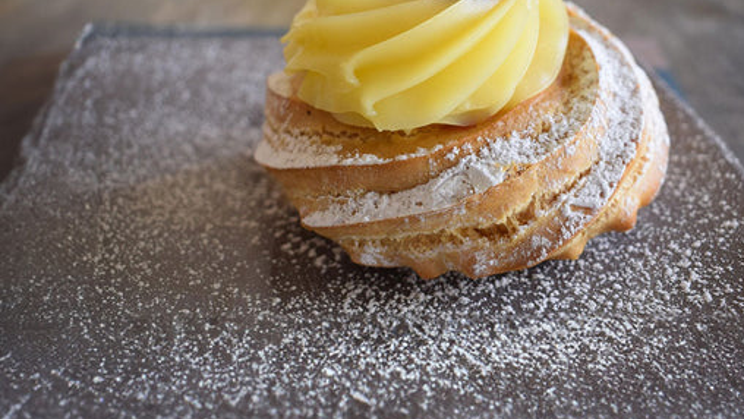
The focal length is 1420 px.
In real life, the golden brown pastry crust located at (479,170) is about 8.4 centimeters long.
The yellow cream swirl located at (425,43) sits 31.1 centimeters from the camera.
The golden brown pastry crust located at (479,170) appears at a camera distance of 30.6 centimeters.
